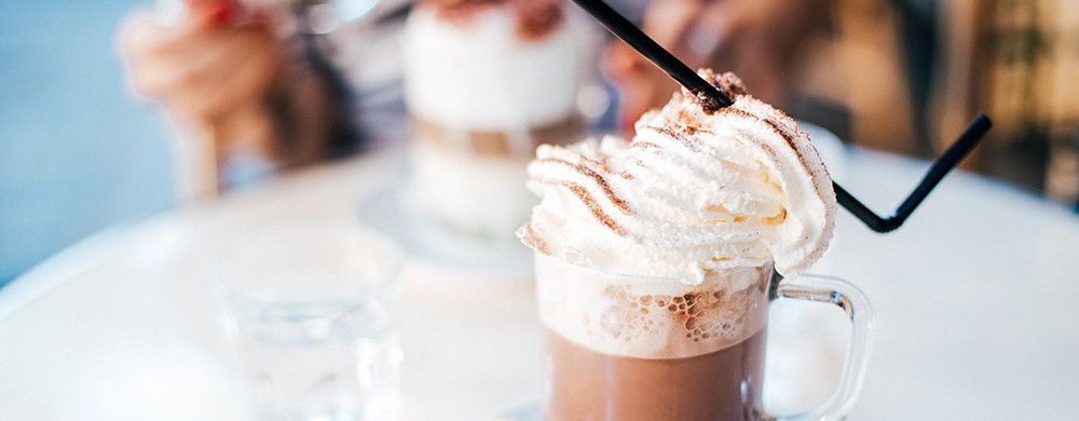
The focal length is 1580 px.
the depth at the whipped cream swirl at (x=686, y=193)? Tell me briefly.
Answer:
The depth of the whipped cream swirl at (x=686, y=193) is 0.512m.
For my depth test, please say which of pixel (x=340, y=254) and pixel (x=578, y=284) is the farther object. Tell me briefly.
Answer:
For pixel (x=340, y=254) versus pixel (x=578, y=284), the deeper object is pixel (x=340, y=254).
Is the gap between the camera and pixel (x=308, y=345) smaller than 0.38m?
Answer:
No
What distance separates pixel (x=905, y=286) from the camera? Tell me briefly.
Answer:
Pixel (x=905, y=286) has a depth from the camera of 0.730m.
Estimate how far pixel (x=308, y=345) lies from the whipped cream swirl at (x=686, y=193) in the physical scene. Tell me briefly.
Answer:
distance from the whipped cream swirl at (x=686, y=193) to pixel (x=308, y=345) is roughly 0.199m
